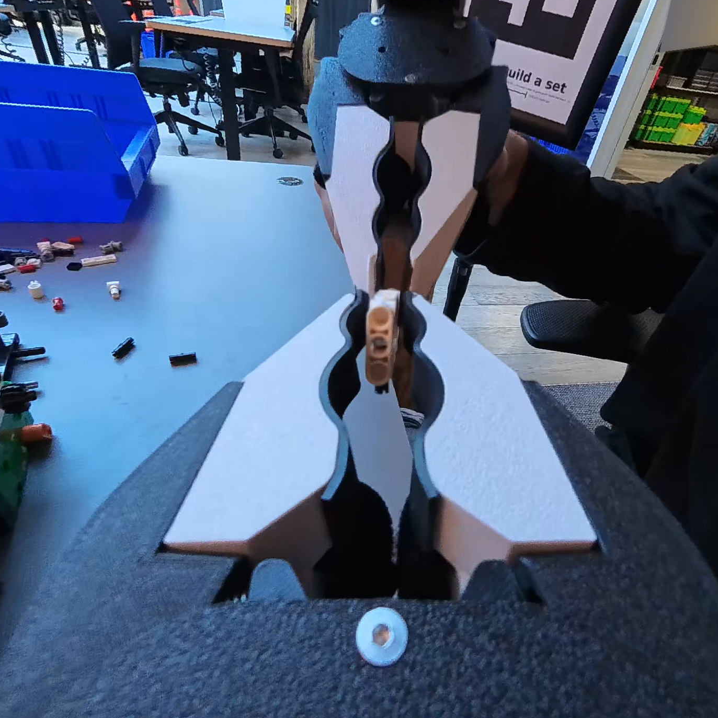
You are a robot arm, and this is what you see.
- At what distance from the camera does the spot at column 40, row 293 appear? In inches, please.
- approximately 12.7 inches
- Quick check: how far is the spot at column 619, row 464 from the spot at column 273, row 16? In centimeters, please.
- approximately 433.8 centimeters
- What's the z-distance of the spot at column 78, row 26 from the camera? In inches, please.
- approximately 201.3 inches
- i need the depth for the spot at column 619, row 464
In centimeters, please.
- approximately 7.4 centimeters
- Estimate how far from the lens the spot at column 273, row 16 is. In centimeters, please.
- approximately 333.5 centimeters
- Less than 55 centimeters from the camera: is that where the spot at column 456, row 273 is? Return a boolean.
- false
